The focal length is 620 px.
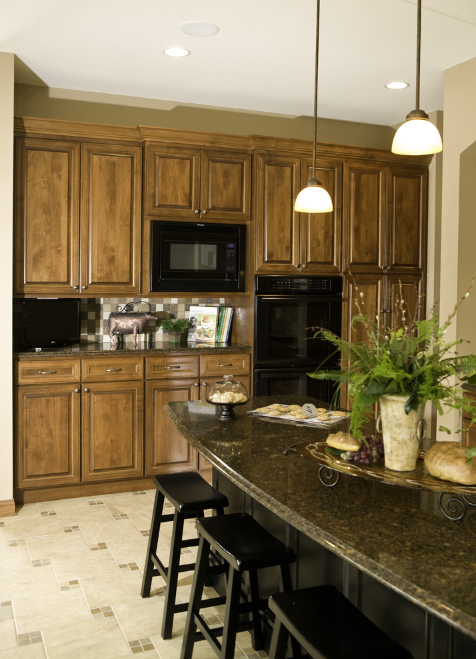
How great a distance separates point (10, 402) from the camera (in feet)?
12.7

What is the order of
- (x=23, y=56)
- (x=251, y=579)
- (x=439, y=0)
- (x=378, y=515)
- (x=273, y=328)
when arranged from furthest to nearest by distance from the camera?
(x=273, y=328), (x=23, y=56), (x=439, y=0), (x=251, y=579), (x=378, y=515)

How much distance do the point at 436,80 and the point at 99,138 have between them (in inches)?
90.5

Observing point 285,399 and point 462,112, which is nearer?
point 285,399

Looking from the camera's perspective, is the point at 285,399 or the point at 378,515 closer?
the point at 378,515

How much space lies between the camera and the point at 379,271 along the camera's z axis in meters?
4.90

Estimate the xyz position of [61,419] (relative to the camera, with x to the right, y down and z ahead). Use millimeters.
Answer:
(-1158, 591, 4059)

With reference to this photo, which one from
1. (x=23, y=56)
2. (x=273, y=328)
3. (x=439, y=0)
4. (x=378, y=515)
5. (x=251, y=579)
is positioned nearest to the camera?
(x=378, y=515)

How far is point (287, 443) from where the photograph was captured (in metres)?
2.27

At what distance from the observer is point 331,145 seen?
464 centimetres

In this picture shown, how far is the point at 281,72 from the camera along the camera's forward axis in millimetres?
4059

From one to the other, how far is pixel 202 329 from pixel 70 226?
1276 mm

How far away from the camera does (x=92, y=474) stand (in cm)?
416

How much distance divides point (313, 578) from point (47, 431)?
96.1 inches

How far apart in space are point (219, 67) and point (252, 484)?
10.0 feet

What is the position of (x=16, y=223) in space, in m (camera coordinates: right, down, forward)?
(-1.43, -0.68, 4.00)

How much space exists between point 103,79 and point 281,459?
325 cm

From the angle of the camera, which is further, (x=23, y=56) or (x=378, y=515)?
(x=23, y=56)

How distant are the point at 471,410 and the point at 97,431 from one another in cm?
297

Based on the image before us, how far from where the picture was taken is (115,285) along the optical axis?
428cm

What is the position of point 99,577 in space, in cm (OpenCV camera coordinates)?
(-69, 124, 309)

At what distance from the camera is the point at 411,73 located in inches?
160

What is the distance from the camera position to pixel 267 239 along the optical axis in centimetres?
455
